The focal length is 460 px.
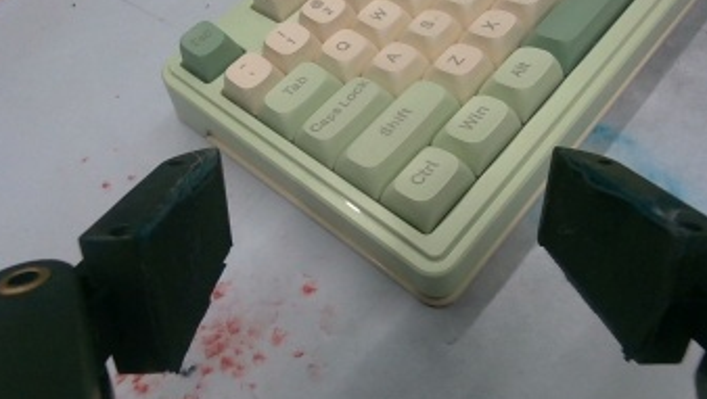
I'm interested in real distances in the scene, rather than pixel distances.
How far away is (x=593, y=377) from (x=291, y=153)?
0.349ft

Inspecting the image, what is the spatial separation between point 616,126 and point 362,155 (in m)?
0.089

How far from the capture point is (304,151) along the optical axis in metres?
0.148

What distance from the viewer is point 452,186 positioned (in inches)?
4.90

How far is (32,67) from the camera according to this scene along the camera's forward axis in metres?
0.263

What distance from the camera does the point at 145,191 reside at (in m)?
0.087

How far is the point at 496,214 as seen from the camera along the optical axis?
0.125 m

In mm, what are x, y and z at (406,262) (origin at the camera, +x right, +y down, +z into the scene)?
(14, 17, 123)

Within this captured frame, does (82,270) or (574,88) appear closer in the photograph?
(82,270)

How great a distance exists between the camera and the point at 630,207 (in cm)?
7.8

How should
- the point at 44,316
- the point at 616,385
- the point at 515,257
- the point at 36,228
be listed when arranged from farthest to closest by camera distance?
1. the point at 36,228
2. the point at 515,257
3. the point at 616,385
4. the point at 44,316

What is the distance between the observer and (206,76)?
6.67 inches

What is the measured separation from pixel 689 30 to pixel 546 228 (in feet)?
0.406

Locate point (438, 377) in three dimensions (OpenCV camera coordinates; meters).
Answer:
(0.023, 0.049, 0.124)

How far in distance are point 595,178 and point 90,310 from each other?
93mm

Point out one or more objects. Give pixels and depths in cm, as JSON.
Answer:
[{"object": "keyboard", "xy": [411, 90], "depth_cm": 14.2}]

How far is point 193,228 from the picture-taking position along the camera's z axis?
9.0 cm

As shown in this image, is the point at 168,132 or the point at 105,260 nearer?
the point at 105,260
